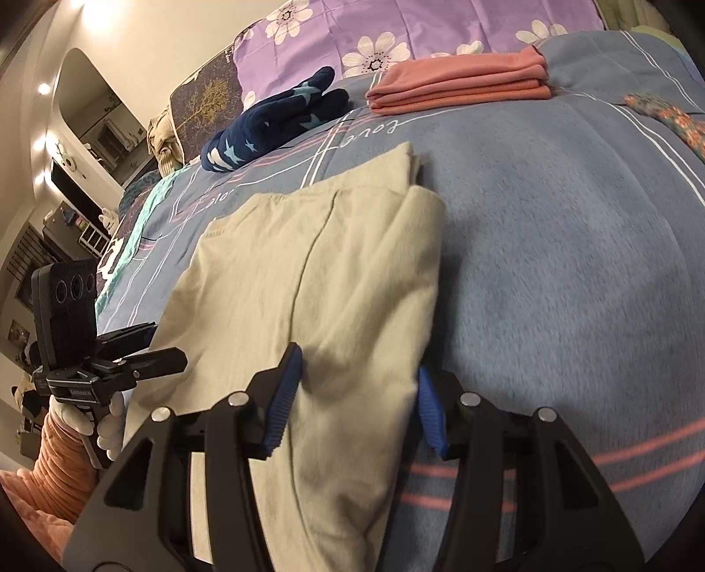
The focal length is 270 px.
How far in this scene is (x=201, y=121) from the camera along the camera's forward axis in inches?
39.18

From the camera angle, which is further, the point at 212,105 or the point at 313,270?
the point at 212,105

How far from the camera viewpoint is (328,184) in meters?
0.20

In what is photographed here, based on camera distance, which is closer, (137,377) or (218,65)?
(137,377)

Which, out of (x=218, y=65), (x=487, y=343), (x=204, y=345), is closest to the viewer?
(x=487, y=343)

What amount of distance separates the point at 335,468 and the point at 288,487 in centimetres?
2.6

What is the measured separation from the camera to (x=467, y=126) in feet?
0.59

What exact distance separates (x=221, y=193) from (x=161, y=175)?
1.15m

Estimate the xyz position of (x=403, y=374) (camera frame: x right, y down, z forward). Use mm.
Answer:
(19, 36, 97)

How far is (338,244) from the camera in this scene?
147 millimetres

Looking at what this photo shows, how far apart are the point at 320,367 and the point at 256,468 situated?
64mm

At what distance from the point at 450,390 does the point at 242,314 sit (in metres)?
0.14

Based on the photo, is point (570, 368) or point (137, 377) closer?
point (570, 368)

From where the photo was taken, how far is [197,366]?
16.2 centimetres

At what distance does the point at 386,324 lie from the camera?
10.9 cm

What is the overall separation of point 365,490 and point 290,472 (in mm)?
33

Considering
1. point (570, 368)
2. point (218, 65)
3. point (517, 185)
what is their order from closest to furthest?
point (570, 368)
point (517, 185)
point (218, 65)

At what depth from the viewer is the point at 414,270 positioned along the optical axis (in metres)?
0.11

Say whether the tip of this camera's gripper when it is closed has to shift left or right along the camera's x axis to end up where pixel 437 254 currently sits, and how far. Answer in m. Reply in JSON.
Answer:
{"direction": "right", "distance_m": 0.036}

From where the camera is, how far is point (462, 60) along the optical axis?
8.20 inches

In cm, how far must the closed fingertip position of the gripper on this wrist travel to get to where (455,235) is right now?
7.8

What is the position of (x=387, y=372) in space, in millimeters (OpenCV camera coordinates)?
(13, 36, 100)

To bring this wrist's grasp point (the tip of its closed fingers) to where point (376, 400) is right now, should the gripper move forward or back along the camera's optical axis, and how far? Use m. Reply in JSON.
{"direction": "back", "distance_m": 0.033}

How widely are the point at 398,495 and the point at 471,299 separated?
87 mm

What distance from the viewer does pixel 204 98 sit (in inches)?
36.70

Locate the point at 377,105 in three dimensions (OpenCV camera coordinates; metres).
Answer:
(0.027, -0.191, 0.252)

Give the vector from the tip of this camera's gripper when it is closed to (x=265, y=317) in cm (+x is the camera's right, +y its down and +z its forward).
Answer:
(-5.2, -1.5, 2.0)
